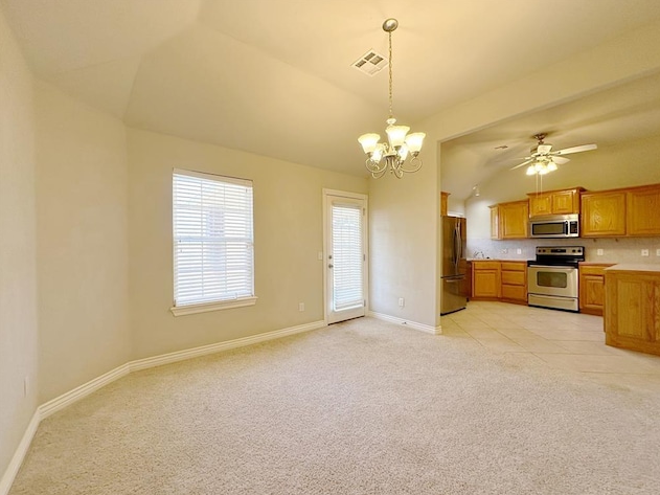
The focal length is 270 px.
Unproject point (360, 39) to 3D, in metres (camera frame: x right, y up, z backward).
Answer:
(0.27, 1.85, -2.40)

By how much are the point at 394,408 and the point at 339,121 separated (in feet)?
11.0

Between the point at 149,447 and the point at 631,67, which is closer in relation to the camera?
the point at 149,447

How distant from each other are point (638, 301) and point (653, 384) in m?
1.16

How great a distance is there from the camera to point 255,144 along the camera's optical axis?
355 centimetres

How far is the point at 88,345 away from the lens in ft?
7.98

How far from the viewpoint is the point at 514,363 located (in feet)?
9.63

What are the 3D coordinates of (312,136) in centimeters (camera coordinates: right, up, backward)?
(-24, 153, -371)

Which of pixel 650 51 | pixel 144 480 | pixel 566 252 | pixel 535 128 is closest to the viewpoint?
pixel 144 480

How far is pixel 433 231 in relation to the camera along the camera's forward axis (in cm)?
388

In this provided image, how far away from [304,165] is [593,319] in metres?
5.54

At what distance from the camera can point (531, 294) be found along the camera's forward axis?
5.70m

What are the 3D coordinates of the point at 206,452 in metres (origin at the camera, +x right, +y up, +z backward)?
(-0.77, -1.29, -1.70)

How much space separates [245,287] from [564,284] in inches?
234

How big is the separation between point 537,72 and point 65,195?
461 cm

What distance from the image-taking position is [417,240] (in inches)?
162

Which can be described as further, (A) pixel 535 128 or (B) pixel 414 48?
(A) pixel 535 128

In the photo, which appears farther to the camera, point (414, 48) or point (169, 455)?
point (414, 48)

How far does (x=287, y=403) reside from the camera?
2.25 m

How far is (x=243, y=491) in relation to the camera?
1423 mm

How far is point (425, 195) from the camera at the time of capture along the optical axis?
3.99 meters

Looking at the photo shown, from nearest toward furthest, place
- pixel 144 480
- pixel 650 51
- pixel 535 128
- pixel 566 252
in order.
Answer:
pixel 144 480 < pixel 650 51 < pixel 535 128 < pixel 566 252

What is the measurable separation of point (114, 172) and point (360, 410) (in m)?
3.17
